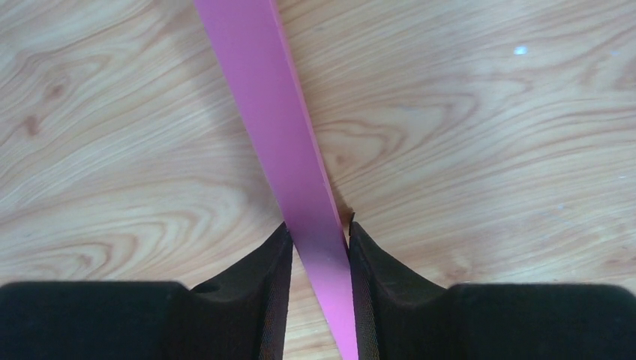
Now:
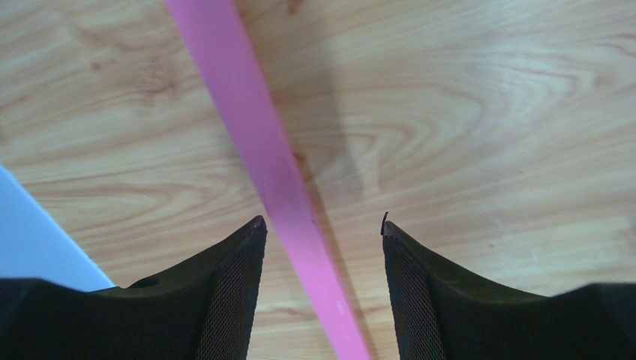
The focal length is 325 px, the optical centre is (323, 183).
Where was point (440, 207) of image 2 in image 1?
hidden
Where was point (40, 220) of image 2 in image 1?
out of view
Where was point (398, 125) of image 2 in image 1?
[179, 212]
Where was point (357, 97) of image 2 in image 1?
[129, 193]
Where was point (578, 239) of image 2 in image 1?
hidden
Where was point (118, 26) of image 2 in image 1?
out of view
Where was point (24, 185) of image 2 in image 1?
out of view
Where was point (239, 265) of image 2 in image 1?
on the gripper
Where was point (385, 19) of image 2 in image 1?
[118, 130]
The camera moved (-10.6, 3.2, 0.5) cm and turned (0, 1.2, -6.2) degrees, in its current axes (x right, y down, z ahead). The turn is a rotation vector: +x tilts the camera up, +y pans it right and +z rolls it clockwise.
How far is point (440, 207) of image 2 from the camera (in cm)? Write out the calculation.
Match in image 1: hidden, so can't triangulate
Estimated depth ≈ 16.9 cm
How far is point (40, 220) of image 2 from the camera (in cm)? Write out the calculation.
Match in image 1: out of view, so can't triangulate
Estimated depth ≈ 19.6 cm
